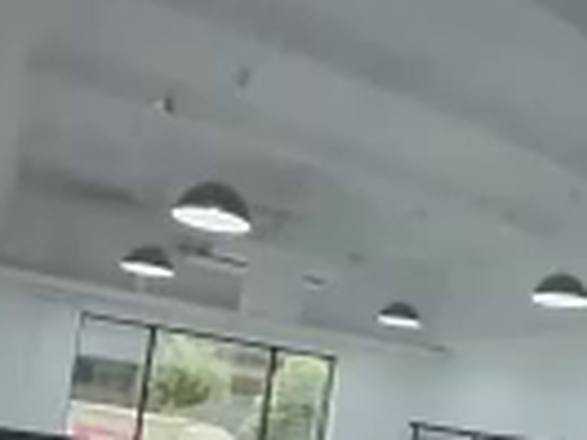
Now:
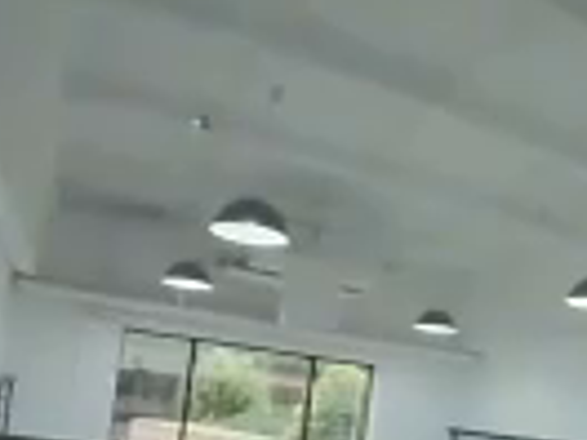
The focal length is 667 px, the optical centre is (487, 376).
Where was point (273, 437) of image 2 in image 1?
[232, 429]
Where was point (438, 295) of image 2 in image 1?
[402, 288]
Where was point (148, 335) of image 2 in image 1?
[108, 321]
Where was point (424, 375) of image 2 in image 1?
[386, 369]
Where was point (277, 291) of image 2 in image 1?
[240, 279]
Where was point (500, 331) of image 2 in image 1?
[464, 326]
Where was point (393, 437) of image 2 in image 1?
[353, 431]
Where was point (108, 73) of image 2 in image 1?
[74, 52]
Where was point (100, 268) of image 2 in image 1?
[59, 252]
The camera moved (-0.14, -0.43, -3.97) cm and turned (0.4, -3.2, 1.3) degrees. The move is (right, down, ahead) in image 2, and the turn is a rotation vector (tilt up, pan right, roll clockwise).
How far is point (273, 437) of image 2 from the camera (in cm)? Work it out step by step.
Same point in image 1: (232, 429)
Lens distortion: too large to triangulate
Depth by eye: about 613.7 cm
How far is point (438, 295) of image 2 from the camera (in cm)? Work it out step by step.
Same point in image 1: (402, 288)
Lens distortion: small
Corrected for the turn = (402, 288) rotated by (-0.4, 3.2, -1.3) degrees = (438, 295)
Parallax in x = 438 - 438 = 0 px, too small to triangulate
Depth by eye: about 674.3 cm
